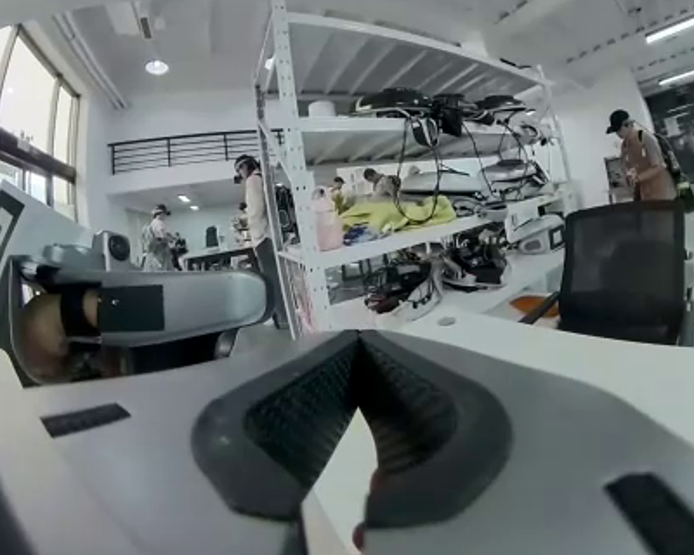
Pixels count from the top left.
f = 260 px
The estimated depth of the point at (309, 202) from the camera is 0.74 metres.
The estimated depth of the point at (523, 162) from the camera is 1.39 metres.
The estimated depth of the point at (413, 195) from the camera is 1.23 metres.
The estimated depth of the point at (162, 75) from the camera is 4.32 metres.
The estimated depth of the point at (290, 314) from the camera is 1.37 metres.
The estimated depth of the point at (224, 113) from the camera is 5.81 metres.
